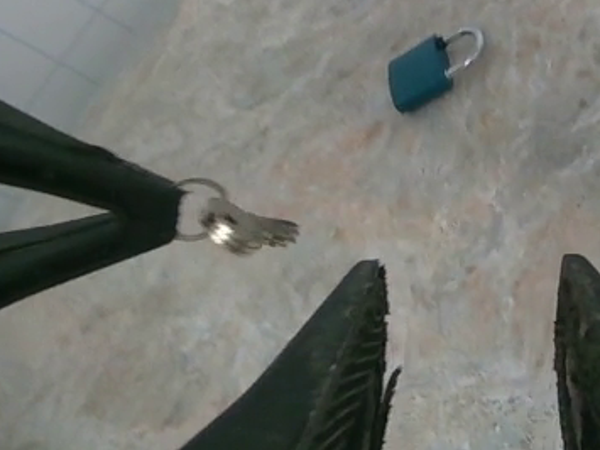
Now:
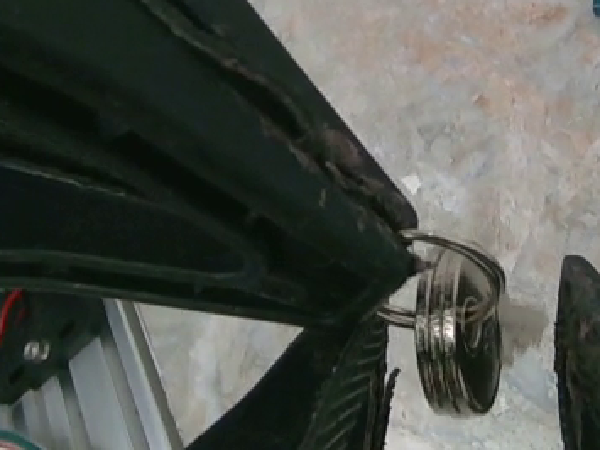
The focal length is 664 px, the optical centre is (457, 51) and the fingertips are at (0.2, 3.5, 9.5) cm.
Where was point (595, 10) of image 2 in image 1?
[399, 109]
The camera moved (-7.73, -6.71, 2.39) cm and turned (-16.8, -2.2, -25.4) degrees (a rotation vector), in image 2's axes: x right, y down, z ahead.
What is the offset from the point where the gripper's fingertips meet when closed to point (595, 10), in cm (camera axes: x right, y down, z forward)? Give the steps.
Match in image 1: (399, 109)
Lens distortion: small
Without the rotation = (399, 109) rotated by (16.8, 2.2, 25.4) degrees = (447, -107)
Disparity in x = 447 − 595 = -148 px
Pixels from centre = 447 − 457 = -10 px
Depth = (focal length × move right − pixels from centre × move ahead) ÷ disparity = (664 × (-7.73) − (-10) × 2.39) ÷ (-148) = (-5132.72 − (-23.9)) ÷ (-148) = -5108.82 ÷ (-148) = 34.5 cm
Right of the camera = (x − centre x) × depth ÷ focal length = (595 − 457) × 34.5 ÷ 664 = 7.2 cm
Down from the camera = (y − centre y) × depth ÷ focal length = (10 − 51) × 34.5 ÷ 664 = -2.1 cm
From the fingertips = (right, down, depth) − fingertips = (7.2, -2.1, 34.5) − (0.2, 3.5, 9.5) = (7.0, -5.6, 25.0) cm
If I closed now, would that point be between the fingertips? no
